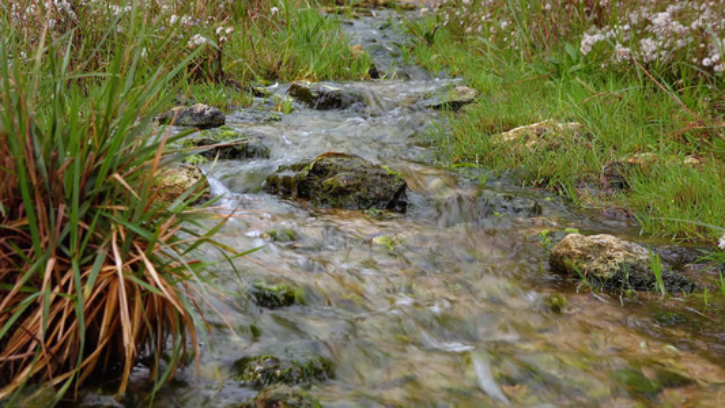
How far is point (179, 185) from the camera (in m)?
3.922
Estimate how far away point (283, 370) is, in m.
2.201
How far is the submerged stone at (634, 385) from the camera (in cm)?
235.7
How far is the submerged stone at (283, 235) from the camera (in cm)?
356.8
